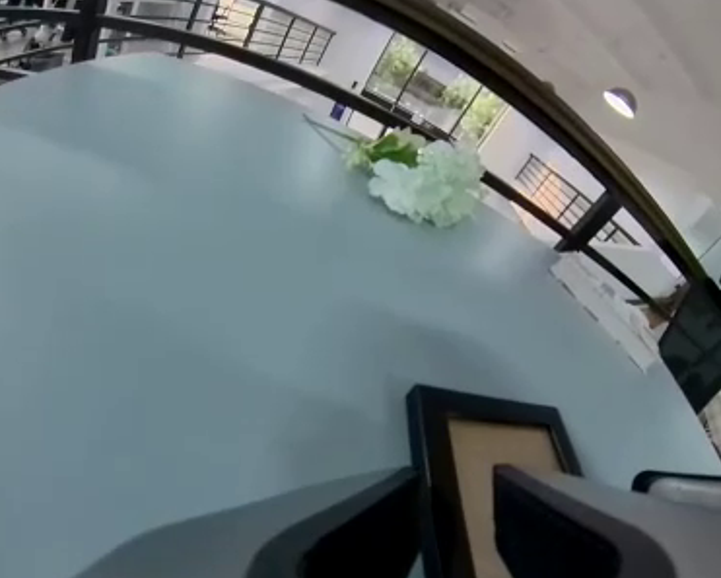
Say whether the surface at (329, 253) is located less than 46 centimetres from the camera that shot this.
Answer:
Yep
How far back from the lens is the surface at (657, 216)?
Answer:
53.1 centimetres
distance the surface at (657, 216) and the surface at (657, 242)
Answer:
12.2 centimetres
